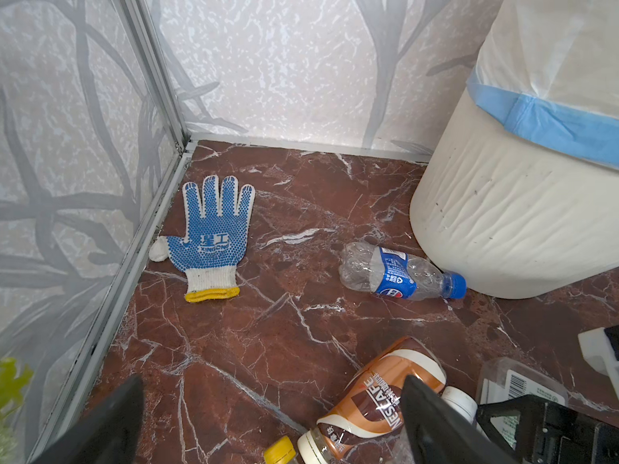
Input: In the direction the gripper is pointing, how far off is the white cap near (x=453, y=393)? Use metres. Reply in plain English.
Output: Depth-wise, along the approach, the white cap near (x=453, y=393) lies in front of the fingers by 0.120 metres.
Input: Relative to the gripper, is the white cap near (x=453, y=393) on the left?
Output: No
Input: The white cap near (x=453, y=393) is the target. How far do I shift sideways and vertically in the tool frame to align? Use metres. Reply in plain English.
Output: Aligning the claw with the white cap near (x=453, y=393) in the tool frame takes 0.191 metres right and 0.171 metres down.
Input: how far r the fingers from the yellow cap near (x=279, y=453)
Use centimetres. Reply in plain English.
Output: From the fingertips, the distance to the yellow cap near (x=279, y=453) comes to 21.5 centimetres.
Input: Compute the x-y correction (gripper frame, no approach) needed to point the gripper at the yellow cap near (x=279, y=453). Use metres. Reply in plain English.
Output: Aligning the claw with the yellow cap near (x=279, y=453) in the tool frame takes 0.009 metres right and 0.198 metres down.
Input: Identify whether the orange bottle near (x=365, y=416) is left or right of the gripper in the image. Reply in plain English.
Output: In the photo, the orange bottle near (x=365, y=416) is found to the right of the gripper.
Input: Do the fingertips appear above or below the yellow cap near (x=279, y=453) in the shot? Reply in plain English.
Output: The fingertips appear above the yellow cap near (x=279, y=453) in the shot.
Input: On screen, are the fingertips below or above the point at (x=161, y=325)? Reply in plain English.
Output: The fingertips appear below the point at (x=161, y=325) in the frame.
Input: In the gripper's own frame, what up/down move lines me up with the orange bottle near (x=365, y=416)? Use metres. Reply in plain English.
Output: The gripper's vertical error to the orange bottle near (x=365, y=416), expressed in its own frame, is 0.178 metres down.
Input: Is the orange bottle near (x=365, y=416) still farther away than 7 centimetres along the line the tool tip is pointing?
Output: Yes
